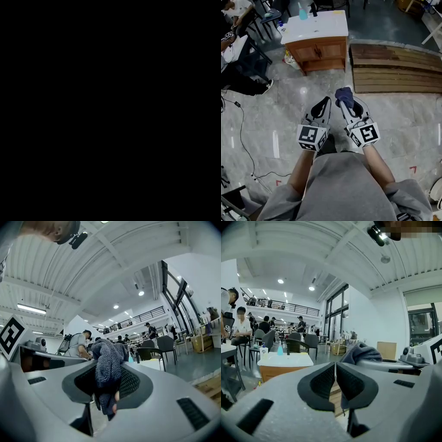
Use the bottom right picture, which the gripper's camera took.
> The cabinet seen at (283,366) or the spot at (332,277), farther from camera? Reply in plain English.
When the cabinet seen at (283,366) and the spot at (332,277) are compared by camera distance, the farther is the spot at (332,277).
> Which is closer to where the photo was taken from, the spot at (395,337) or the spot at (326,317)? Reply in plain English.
Out of the spot at (395,337) and the spot at (326,317), closest to the camera is the spot at (395,337).
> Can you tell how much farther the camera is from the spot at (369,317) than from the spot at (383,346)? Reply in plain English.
The distance from the camera to the spot at (369,317) exceeds that to the spot at (383,346) by 55 centimetres.
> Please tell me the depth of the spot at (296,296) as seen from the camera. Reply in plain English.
The camera sees the spot at (296,296) at a depth of 565 centimetres.
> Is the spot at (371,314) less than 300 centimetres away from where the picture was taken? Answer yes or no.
Yes.
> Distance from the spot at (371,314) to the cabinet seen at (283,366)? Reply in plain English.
The estimated distance from the spot at (371,314) to the cabinet seen at (283,366) is 269 centimetres.
